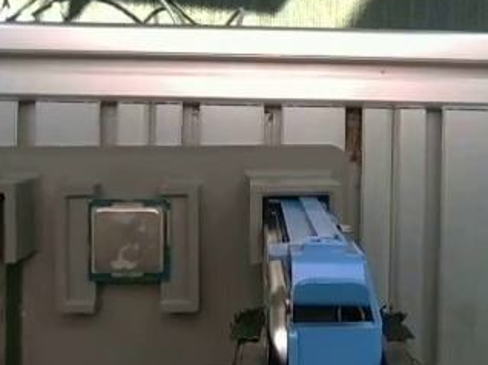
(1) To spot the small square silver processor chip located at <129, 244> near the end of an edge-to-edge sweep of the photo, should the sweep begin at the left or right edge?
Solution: Right
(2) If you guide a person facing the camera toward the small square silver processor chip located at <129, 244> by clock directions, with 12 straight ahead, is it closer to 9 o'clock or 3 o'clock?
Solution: 3 o'clock
